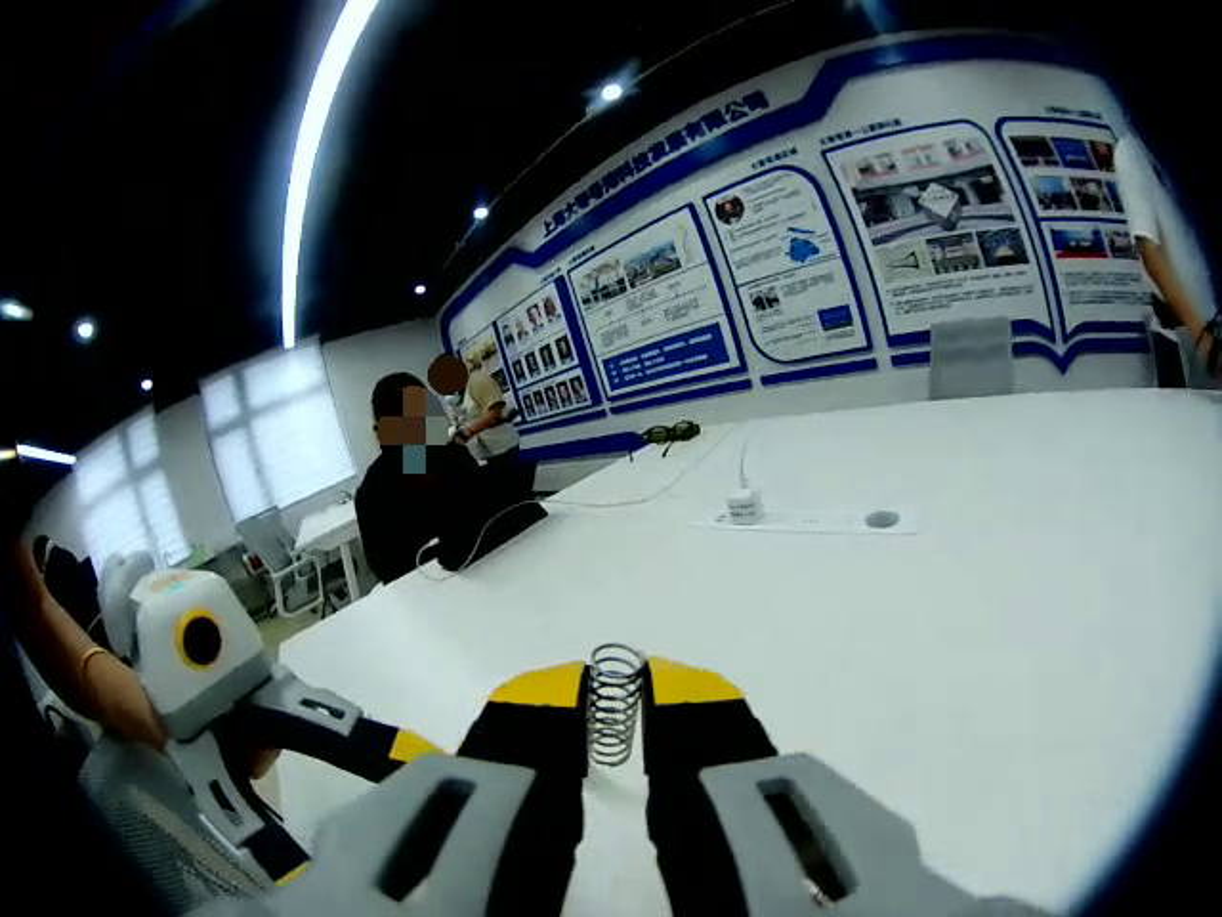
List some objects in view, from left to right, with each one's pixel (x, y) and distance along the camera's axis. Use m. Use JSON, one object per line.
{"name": "white desk", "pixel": [335, 526], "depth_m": 1.676}
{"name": "sunglasses", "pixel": [659, 434], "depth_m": 1.121}
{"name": "white power adapter", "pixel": [745, 507], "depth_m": 0.463}

